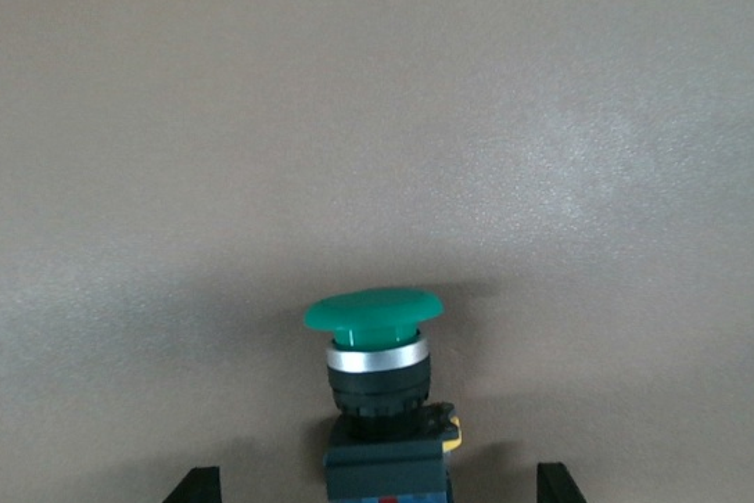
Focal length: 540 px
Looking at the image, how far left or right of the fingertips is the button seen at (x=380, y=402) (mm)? right 1
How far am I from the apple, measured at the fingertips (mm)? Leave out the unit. No apple in this image
